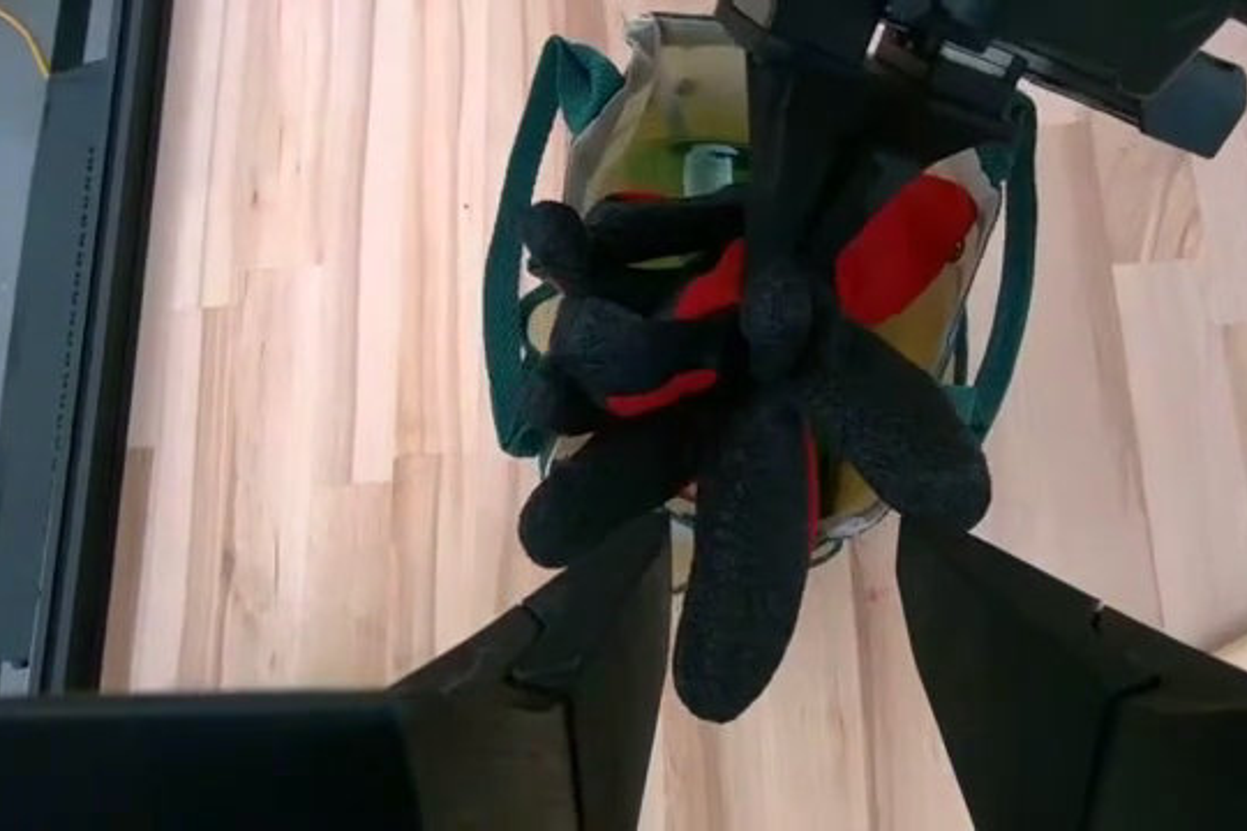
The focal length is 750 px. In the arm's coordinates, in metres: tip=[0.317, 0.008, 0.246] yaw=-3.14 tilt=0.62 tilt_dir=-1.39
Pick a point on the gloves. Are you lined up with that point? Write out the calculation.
Gloves: at (751, 393)
Where the gripper would land if lowered straight down: (813, 602)
Gap right in the image ≈ -0.012 m
Gap up in the image ≈ 0.045 m
Image right, in the arm's axes = (cos(yaw), sin(yaw)) = (cos(-3.14), sin(-3.14)) = (-1.000, -0.002)
Image up, in the arm's axes = (-sin(yaw), cos(yaw)) = (0.002, -1.000)
Move = gap right · image right + gap up · image up = -0.012 · (-1.000, -0.002) + 0.045 · (0.002, -1.000) = (0.012, -0.045) m
New position = tip + move = (0.317, 0.008) + (0.012, -0.045) = (0.329, -0.037) m
Length of the move = √(0.012² + (-0.045)²) = 0.047 m
Lined up (within 0.02 m)? 0.047 ≥ 0.02, so no
